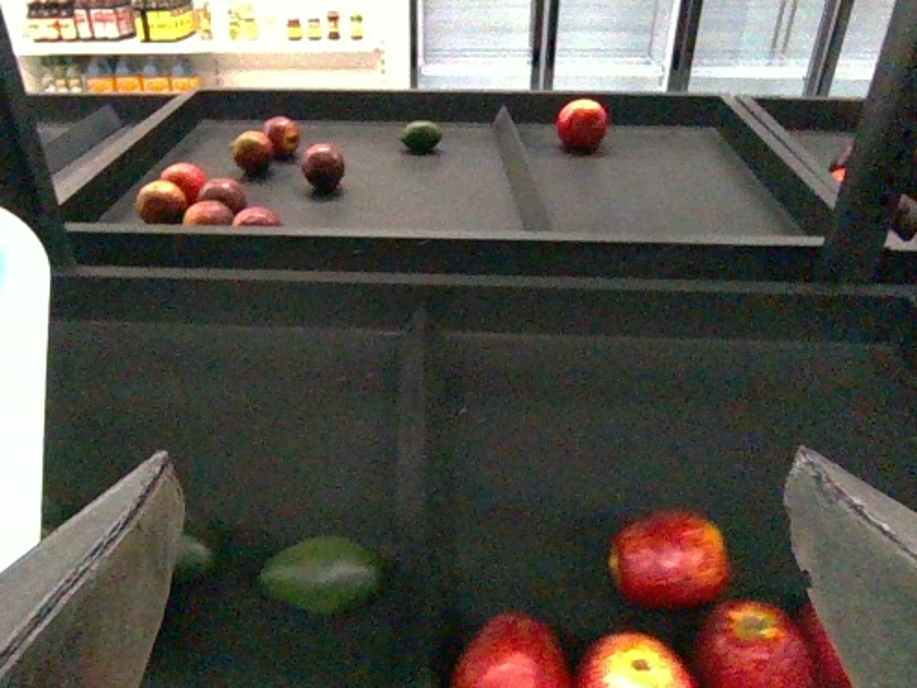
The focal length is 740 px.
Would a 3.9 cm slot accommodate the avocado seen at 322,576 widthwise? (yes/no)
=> no
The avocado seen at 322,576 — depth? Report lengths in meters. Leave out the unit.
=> 0.571
